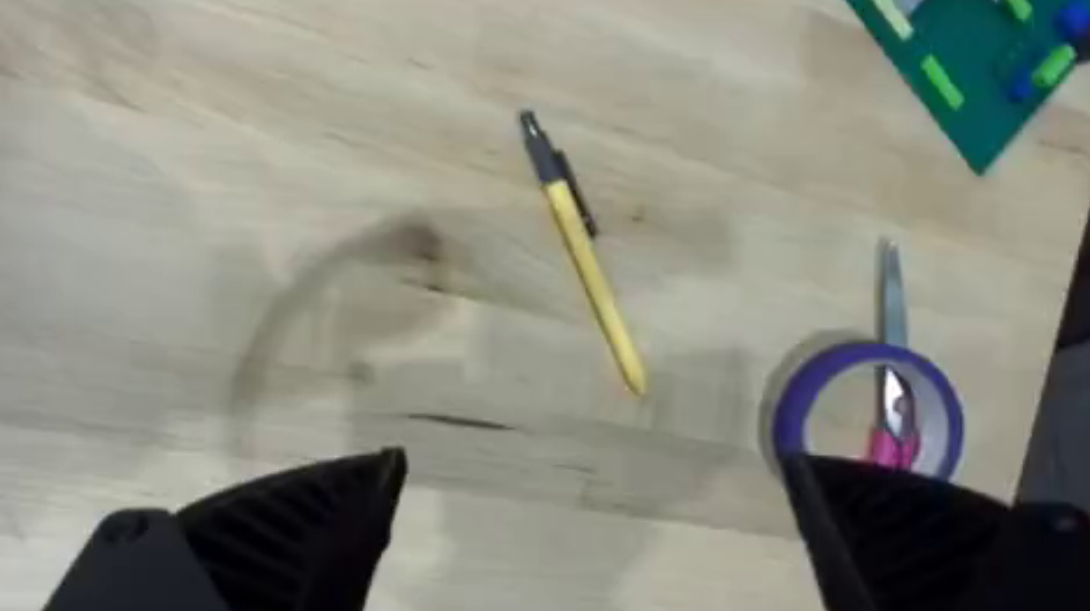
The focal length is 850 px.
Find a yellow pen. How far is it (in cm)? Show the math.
Position in the image: (554, 173)
Opposite edges: (529, 112), (645, 390)
Span in the image = √((645 − 529)² + (390 − 112)²) = 301 px
Real span ≈ 14.4 cm
Distance from the camera = focal length × real span / span in the image = 850 × 14.4 / 301 = 40.7 cm
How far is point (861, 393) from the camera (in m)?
0.471
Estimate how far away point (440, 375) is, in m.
0.400
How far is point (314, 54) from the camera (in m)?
0.366
